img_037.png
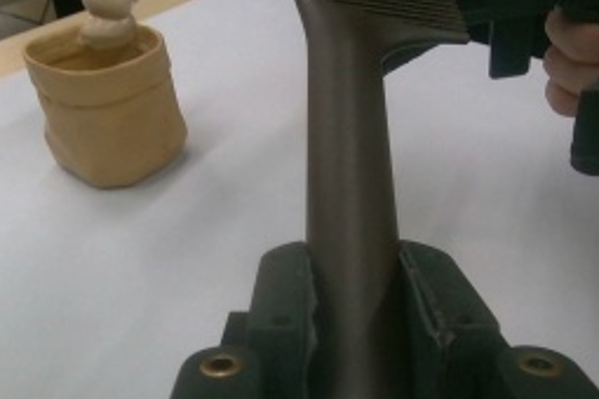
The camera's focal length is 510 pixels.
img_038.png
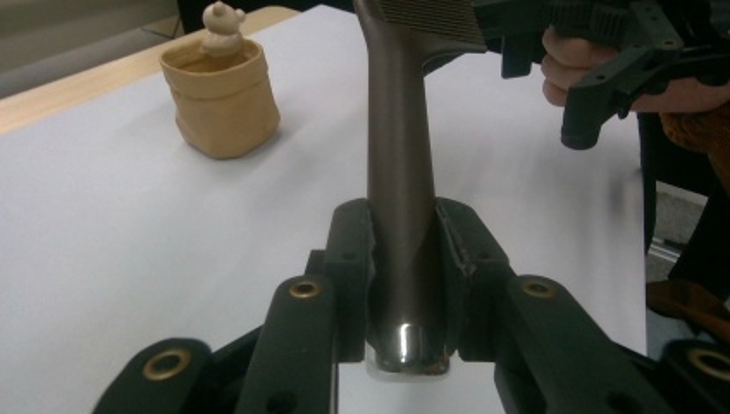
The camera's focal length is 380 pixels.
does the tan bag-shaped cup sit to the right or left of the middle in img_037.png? left
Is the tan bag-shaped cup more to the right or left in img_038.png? left
